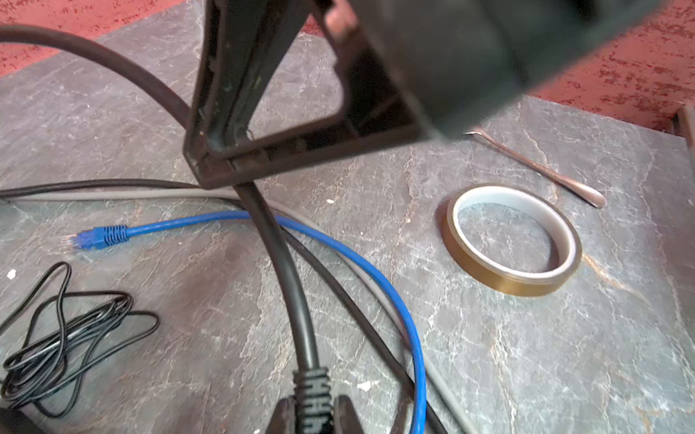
The spot at [594, 269] is at a depth of 266mm.
From where the picture was taken, the spot at [218, 151] is about 97mm away.
In the real scene, the spot at [45, 301] and the spot at [218, 151] are separated by 201mm, point to point.
Depth comparison of the spot at [689, 224] and the spot at [129, 371]: the farther is the spot at [689, 224].
The image puts the spot at [217, 384] at a depth of 186mm.
